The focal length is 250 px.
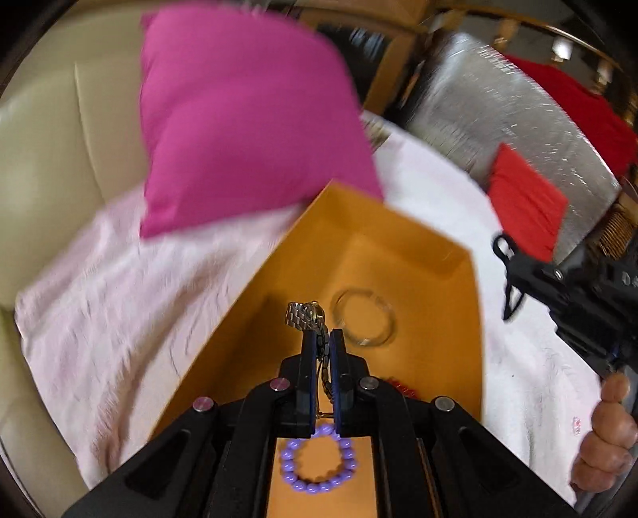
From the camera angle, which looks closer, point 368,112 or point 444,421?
point 444,421

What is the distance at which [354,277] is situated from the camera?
0.260 meters

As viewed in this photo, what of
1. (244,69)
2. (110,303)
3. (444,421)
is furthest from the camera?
(244,69)

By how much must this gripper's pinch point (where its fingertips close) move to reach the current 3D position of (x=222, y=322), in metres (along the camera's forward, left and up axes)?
(0.006, 0.057, 0.006)

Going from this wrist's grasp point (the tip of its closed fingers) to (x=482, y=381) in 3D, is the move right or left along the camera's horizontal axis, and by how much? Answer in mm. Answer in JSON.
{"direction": "right", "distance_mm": 130}

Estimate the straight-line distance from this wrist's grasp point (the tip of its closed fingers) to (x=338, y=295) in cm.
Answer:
11.0

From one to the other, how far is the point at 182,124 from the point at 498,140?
1042mm

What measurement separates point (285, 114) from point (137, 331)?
0.860ft

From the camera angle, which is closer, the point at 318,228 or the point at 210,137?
the point at 210,137

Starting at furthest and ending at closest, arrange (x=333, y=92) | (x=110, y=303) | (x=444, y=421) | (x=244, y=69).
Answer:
(x=333, y=92), (x=244, y=69), (x=110, y=303), (x=444, y=421)

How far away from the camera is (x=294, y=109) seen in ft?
0.773

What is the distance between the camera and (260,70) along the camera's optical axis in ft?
0.652

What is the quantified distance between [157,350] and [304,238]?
0.176 metres

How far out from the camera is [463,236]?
45.5 centimetres

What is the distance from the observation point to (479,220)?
472 mm

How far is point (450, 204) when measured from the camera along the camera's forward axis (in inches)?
18.84

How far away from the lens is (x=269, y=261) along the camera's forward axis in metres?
0.176

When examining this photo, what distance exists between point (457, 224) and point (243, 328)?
0.489 m

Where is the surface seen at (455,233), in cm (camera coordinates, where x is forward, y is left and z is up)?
(45.5, -28.9, 8.5)

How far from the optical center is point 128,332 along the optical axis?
0.158m

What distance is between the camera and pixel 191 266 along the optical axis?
0.216m

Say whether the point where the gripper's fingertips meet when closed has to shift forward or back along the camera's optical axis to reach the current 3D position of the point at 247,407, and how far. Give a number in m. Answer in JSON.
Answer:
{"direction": "back", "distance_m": 0.068}

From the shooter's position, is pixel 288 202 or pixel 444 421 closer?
pixel 444 421

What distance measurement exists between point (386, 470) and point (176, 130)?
0.275 meters

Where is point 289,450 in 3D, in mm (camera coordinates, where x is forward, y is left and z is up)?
(131, 19, -118)

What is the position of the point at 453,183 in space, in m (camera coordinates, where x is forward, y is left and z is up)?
(0.499, -0.327, 0.218)

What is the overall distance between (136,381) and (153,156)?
0.708ft
